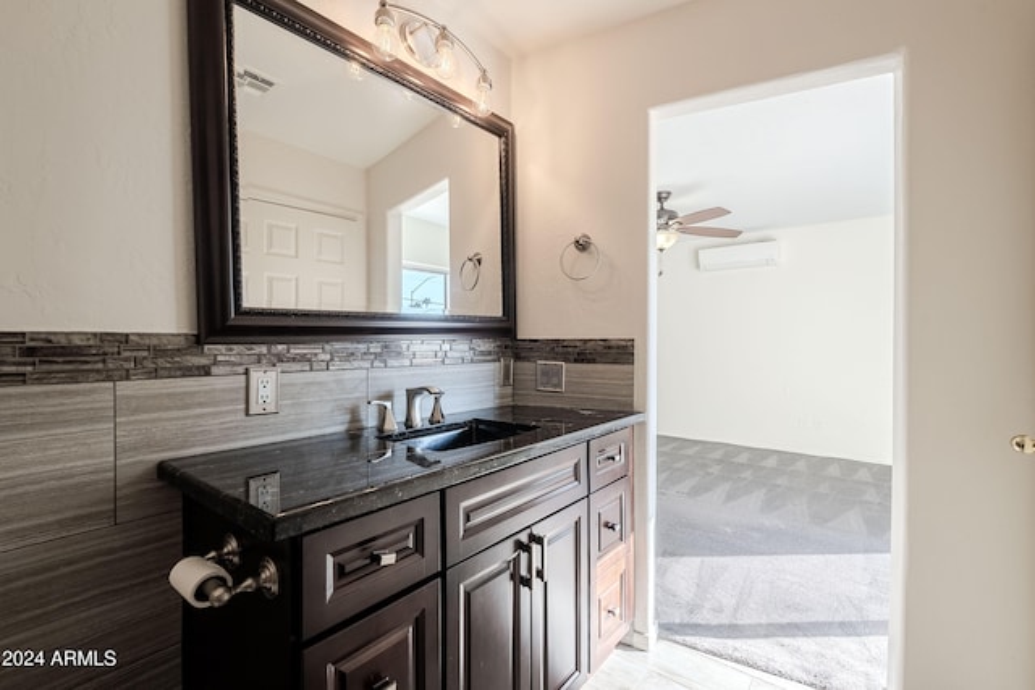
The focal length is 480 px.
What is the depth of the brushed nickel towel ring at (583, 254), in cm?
199.0
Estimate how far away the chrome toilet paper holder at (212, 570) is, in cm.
82.1
